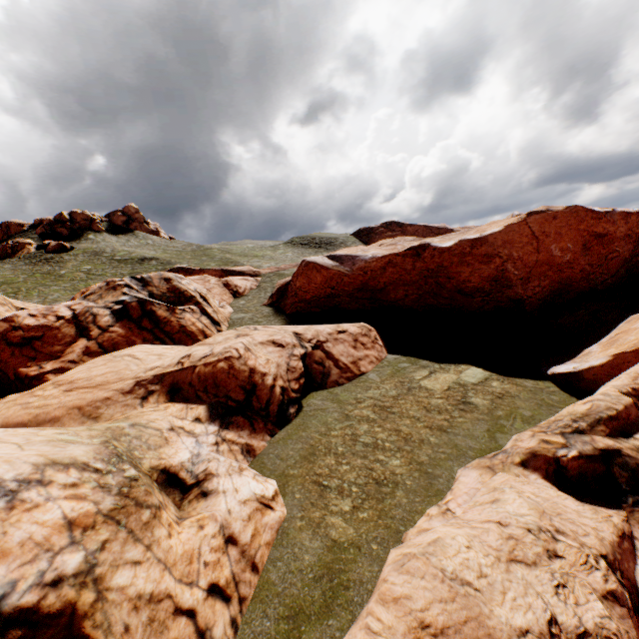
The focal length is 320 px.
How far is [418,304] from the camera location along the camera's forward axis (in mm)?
31000

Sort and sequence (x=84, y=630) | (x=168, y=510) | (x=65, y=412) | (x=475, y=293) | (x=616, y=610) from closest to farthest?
(x=84, y=630), (x=616, y=610), (x=168, y=510), (x=65, y=412), (x=475, y=293)

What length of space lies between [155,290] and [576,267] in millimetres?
35659

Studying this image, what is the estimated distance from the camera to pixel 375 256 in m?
28.8

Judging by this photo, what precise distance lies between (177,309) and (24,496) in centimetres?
1988

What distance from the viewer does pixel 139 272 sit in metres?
50.5

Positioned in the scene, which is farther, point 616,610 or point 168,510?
point 168,510

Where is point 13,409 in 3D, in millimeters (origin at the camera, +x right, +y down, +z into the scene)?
(-14023, 4141, 14641)

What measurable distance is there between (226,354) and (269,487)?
6.65m

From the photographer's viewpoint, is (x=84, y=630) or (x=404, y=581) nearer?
(x=84, y=630)

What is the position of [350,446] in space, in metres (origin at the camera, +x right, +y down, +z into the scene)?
(1.41, 5.69, 14.29)

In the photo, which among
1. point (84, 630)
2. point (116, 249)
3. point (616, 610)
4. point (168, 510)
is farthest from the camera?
point (116, 249)

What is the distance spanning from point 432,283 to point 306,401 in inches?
714

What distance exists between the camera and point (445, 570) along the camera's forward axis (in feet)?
23.9

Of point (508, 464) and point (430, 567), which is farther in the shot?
point (508, 464)

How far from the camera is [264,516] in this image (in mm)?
10609

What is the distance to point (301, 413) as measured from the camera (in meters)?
16.5

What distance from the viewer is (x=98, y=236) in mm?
64312

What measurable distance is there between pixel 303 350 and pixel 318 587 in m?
11.6

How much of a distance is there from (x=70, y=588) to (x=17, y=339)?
62.9 ft

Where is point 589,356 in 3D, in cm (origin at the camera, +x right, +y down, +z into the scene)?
(1556, 216, 1841)

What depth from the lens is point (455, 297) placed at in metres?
29.4

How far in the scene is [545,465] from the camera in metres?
10.6
